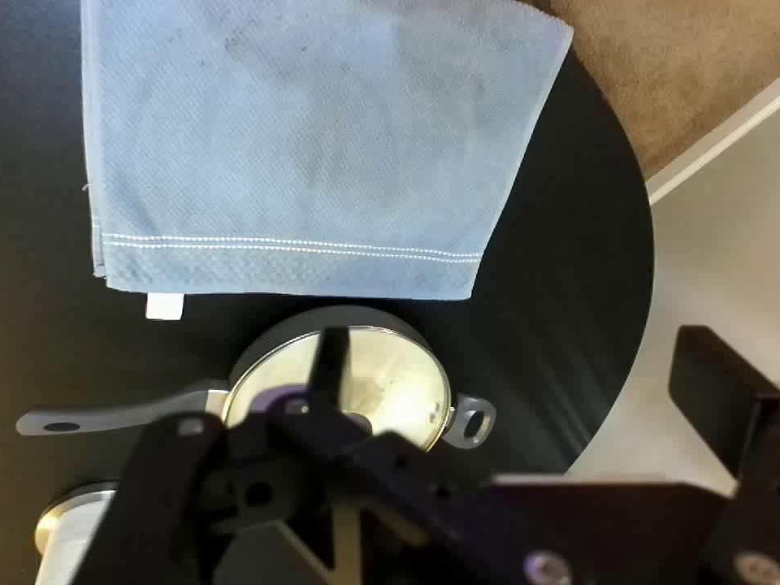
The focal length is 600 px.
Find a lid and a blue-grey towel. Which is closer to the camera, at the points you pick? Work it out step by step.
Lid: at (393, 384), depth ≈ 74.3 cm
Blue-grey towel: at (310, 124), depth ≈ 58.7 cm
Comparison: 58.7 < 74.3
Answer: blue-grey towel
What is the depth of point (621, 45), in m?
1.52
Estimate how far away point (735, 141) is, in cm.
173.0
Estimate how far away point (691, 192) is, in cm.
172.8
